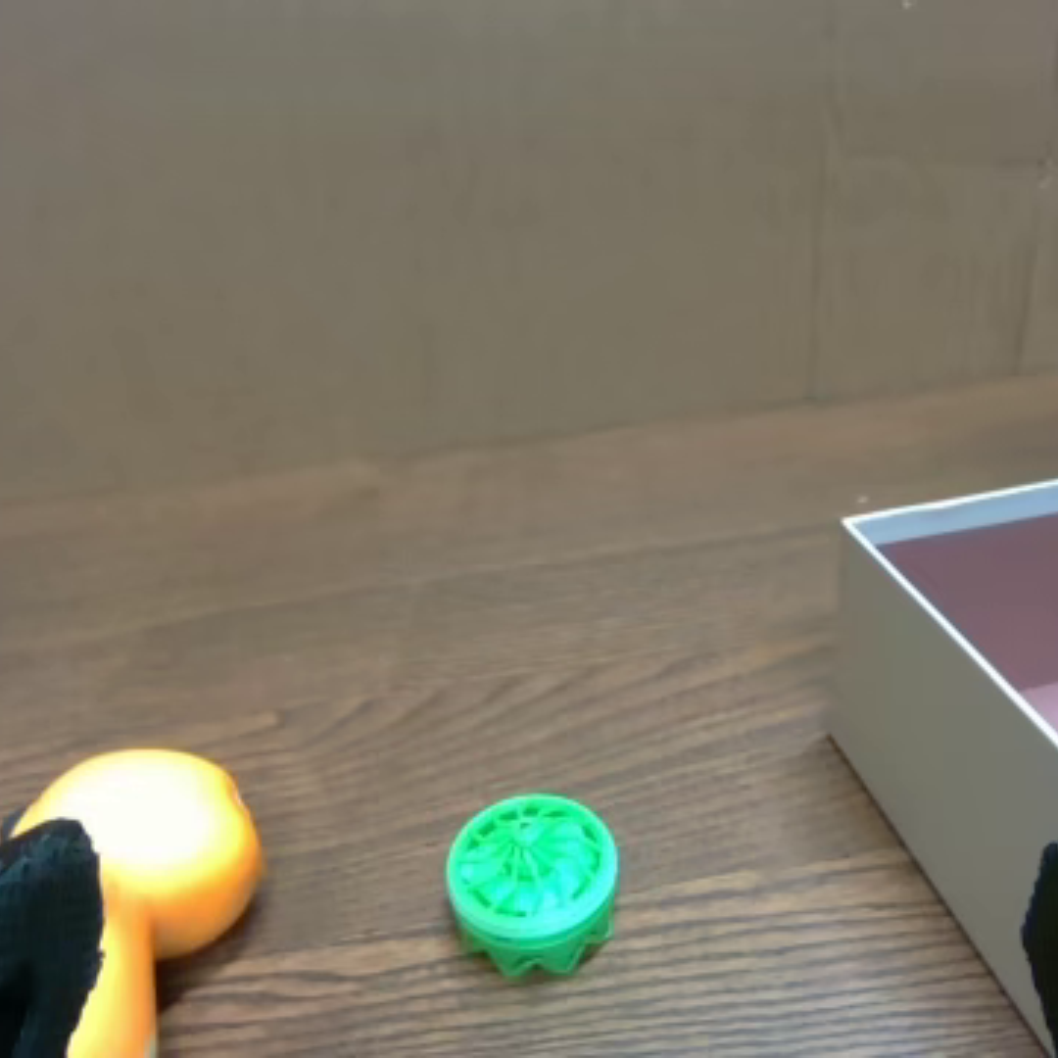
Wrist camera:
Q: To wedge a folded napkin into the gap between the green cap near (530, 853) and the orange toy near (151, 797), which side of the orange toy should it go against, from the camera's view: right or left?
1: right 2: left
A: 1: right
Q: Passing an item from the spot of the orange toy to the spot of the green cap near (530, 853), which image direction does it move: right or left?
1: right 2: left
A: 1: right
